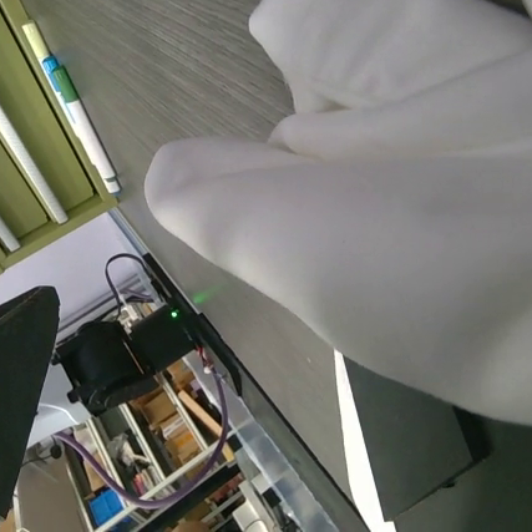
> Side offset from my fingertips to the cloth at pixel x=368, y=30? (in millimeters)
Right 30 millimetres
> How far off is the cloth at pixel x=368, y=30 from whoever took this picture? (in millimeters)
Approximately 82 millimetres
